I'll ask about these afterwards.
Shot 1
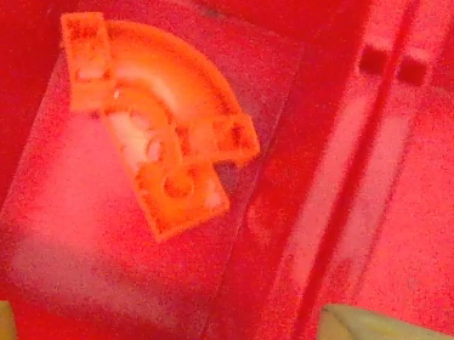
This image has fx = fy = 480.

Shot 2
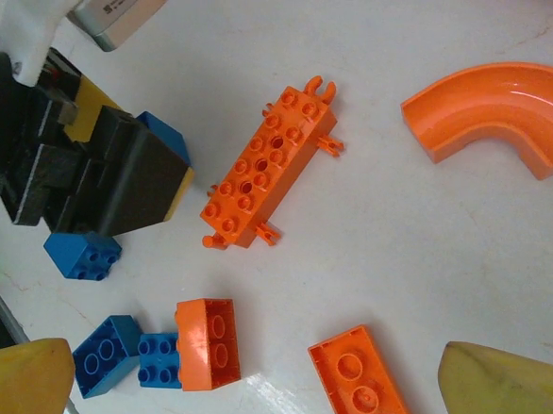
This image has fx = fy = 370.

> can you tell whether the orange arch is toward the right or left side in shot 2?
Right.
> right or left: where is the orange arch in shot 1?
Left.
